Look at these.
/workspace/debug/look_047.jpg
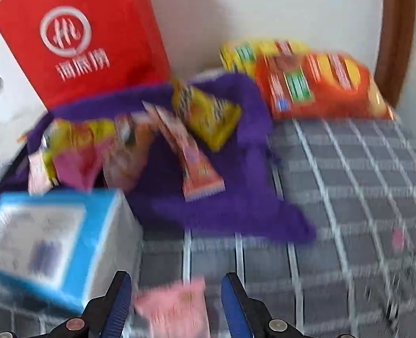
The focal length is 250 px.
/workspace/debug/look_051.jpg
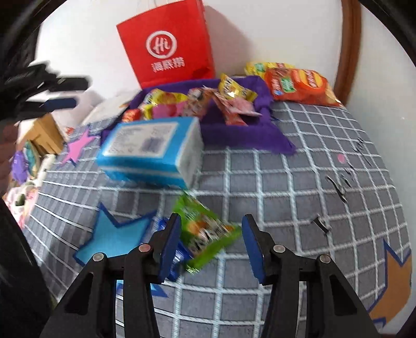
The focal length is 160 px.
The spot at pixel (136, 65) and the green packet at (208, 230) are 47.3 cm apart.
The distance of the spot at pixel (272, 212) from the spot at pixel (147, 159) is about 16.3 cm.
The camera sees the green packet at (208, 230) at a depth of 14.5 cm.
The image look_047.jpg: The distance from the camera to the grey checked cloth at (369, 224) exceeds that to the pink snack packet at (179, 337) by 5.2 cm.
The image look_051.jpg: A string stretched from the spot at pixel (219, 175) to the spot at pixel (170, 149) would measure 7.7 cm.
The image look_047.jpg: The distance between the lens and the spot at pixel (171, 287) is 16.8 cm.
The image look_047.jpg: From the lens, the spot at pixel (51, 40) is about 28.2 cm away.
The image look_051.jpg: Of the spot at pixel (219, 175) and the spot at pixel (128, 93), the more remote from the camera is the spot at pixel (128, 93).
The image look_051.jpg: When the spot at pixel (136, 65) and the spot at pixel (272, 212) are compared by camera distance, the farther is the spot at pixel (136, 65).
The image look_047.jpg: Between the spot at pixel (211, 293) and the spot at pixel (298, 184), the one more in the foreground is the spot at pixel (211, 293).
